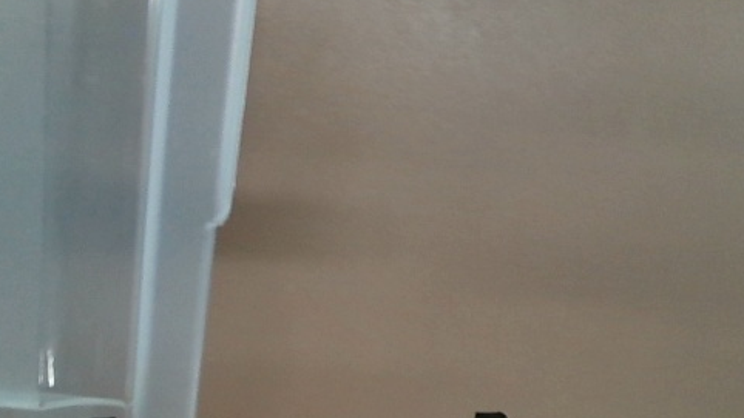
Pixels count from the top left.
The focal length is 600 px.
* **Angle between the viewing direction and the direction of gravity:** 20°
